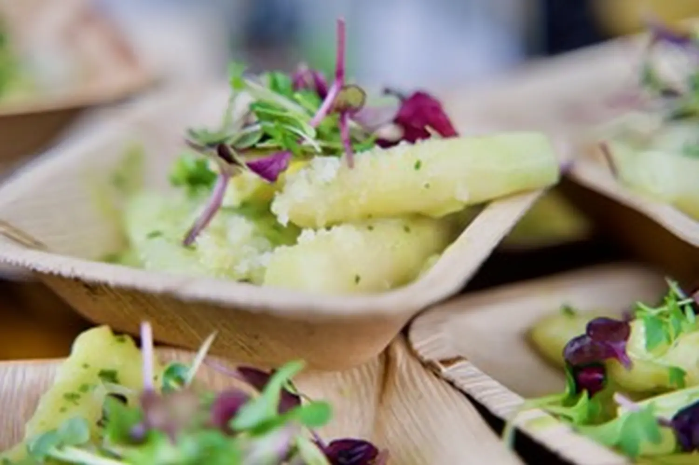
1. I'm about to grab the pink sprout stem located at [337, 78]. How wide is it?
Something like 0.002 m.
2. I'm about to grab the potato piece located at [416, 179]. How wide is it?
Something like 0.015 m.
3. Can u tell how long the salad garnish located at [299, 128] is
Estimated 0.059 m.
